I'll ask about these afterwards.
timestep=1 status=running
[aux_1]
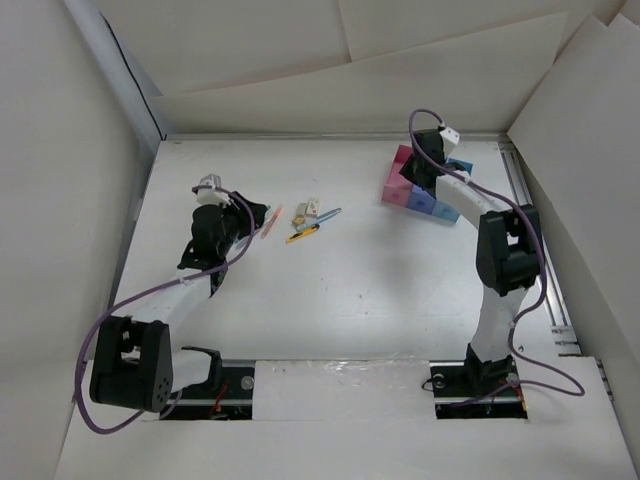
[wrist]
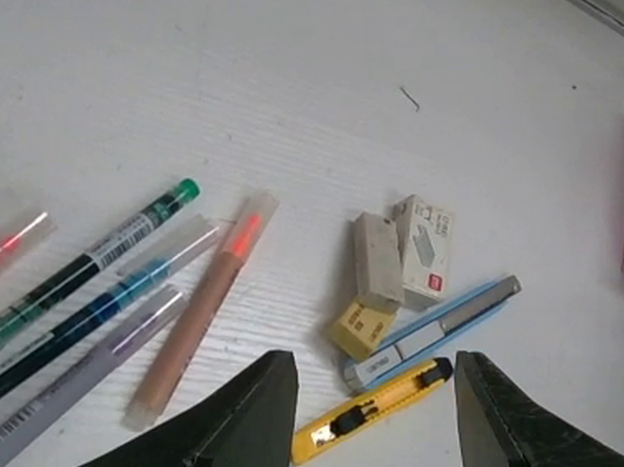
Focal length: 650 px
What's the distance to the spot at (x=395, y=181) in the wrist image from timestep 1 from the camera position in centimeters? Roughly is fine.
37 cm
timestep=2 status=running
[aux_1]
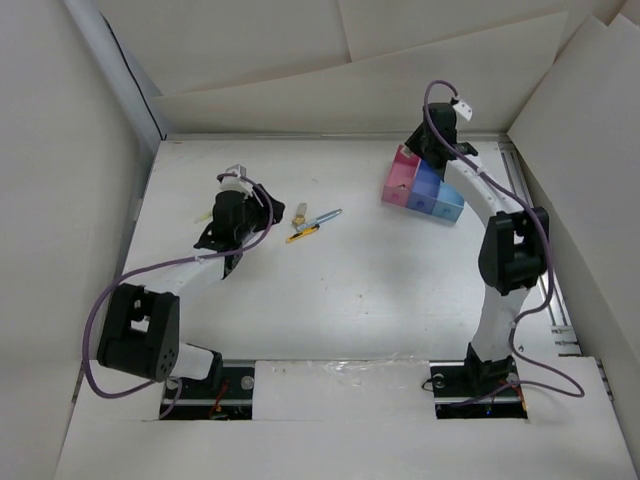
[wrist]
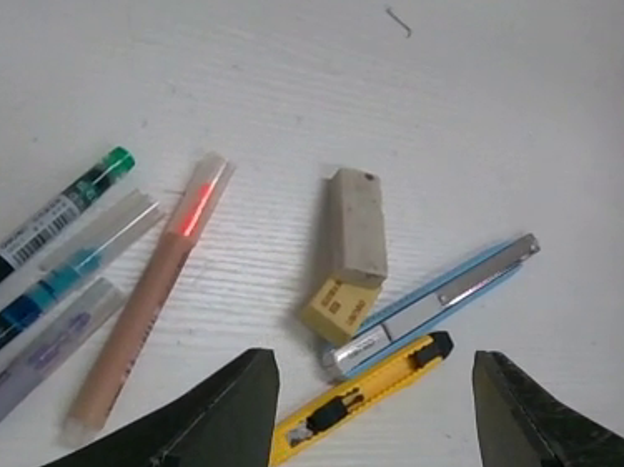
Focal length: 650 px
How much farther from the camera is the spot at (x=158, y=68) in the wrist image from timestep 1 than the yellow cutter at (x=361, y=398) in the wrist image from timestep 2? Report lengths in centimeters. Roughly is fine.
5 cm
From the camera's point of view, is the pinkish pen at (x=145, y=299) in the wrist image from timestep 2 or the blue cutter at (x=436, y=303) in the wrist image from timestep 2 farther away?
The blue cutter
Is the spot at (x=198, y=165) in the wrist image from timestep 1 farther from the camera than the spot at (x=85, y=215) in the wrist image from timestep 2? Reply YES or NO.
YES
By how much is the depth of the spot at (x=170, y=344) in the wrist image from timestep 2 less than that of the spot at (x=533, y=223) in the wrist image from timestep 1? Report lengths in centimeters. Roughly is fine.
17 cm
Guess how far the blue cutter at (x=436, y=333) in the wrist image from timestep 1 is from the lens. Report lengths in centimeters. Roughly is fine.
34 cm
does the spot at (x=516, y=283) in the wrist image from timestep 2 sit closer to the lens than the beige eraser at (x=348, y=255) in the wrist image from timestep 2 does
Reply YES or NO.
NO
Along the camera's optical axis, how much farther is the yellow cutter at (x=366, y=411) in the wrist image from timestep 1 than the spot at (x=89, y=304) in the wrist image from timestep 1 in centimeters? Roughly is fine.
5 cm
